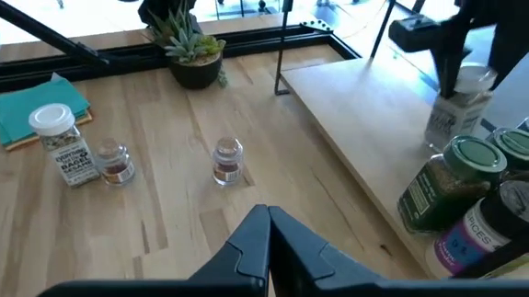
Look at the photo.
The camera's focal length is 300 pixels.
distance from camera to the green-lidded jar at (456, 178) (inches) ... 10.1
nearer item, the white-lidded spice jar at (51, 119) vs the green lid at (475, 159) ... green lid
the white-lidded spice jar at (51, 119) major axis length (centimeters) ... 11.0
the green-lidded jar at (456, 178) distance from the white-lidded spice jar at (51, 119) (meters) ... 0.412
